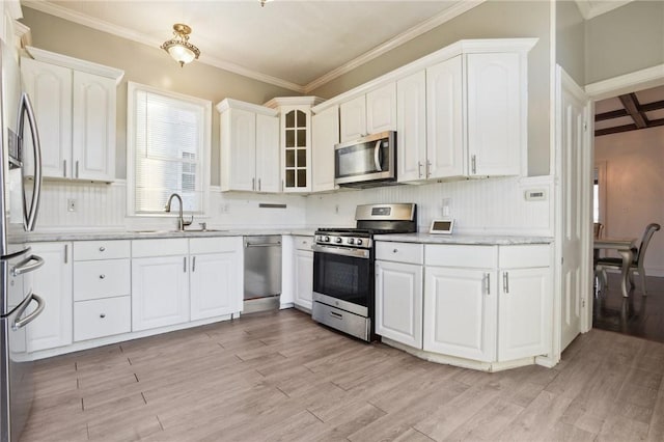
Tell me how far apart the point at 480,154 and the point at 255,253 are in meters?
2.45

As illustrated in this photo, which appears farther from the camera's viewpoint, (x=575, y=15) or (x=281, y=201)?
(x=281, y=201)

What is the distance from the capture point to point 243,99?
434 centimetres

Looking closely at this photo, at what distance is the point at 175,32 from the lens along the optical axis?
3.30 metres

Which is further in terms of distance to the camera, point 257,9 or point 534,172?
point 257,9

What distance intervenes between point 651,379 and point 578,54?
2.58m

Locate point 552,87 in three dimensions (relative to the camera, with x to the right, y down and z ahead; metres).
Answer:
(1.66, -1.01, 2.52)

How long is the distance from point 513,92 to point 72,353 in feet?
13.2

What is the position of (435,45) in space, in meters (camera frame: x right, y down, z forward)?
(1.03, -1.75, 3.33)

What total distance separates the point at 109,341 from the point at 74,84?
7.34 feet

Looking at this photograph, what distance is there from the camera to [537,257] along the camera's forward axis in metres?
2.42

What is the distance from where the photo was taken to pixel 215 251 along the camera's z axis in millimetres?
3377

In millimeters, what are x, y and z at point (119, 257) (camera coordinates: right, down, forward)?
(-1790, 311, 2822)

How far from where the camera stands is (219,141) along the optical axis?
4.12 metres

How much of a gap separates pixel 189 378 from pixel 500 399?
1.96 m

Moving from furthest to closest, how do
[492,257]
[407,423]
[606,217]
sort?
[606,217], [492,257], [407,423]

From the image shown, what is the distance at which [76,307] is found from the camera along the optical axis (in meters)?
2.63

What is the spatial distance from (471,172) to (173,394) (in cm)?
260

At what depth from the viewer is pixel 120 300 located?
9.29ft

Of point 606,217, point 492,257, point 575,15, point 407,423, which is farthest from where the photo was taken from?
point 606,217

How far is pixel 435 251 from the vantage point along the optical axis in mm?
2459

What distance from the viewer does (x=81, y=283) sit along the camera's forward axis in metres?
2.65
